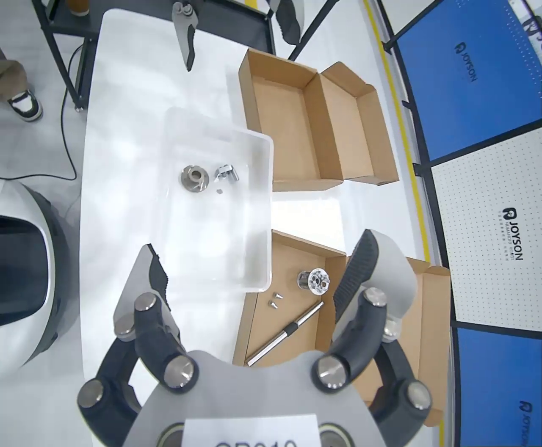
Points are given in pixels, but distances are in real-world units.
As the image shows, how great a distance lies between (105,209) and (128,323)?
0.352 metres

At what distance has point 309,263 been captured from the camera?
50.0 cm

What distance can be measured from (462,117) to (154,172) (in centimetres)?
225.2

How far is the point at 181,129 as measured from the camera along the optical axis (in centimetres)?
38.6

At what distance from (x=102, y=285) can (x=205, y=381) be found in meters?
0.368

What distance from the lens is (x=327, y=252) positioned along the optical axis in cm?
47.7

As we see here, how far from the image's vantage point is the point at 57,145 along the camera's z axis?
88.9 centimetres

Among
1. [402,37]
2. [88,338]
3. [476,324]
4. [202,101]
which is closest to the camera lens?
[88,338]

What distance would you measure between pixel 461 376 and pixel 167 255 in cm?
247.8

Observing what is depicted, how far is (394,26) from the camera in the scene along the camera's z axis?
189.1 centimetres

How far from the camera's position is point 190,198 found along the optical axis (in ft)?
1.342

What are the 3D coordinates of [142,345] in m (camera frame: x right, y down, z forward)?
(-0.038, 0.039, 0.065)

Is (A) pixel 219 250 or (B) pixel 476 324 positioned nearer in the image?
(A) pixel 219 250

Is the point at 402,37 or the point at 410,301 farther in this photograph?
the point at 402,37

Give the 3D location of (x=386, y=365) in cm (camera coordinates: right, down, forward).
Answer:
(4.7, 5.3, 7.3)

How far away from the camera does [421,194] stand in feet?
5.984

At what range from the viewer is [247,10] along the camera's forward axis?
0.800 metres

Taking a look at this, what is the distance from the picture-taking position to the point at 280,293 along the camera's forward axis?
457 millimetres

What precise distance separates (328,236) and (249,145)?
1.031ft

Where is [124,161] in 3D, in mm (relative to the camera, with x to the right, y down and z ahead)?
(-254, -113, 368)

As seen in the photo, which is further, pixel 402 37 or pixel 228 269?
pixel 402 37

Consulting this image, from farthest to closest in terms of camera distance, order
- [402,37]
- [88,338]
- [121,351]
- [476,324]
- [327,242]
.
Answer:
[402,37] > [476,324] > [327,242] > [88,338] > [121,351]

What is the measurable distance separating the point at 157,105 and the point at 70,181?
0.807 meters
